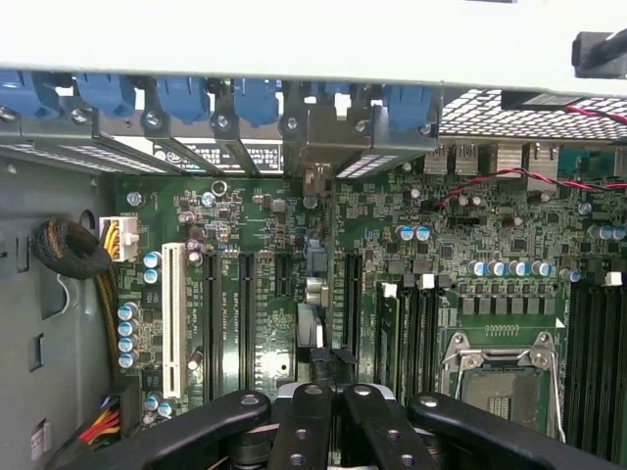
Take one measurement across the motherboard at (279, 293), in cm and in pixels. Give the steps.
True size ≈ 27.2 cm
Opposite edges: (120, 288), (569, 303)
Size in the image = sqrt((569 - 120)^2 + (303 - 288)^2) = 449 px
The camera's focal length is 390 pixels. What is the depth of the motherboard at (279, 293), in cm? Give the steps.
Depth = focal length * true size / size in the image = 390 * 27.2 / 449 = 23.6 cm
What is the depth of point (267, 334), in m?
0.228
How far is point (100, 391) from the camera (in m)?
0.213
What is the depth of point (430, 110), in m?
0.117
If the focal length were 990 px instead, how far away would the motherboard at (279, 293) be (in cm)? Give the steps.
Depth = focal length * true size / size in the image = 990 * 27.2 / 449 = 60.0 cm
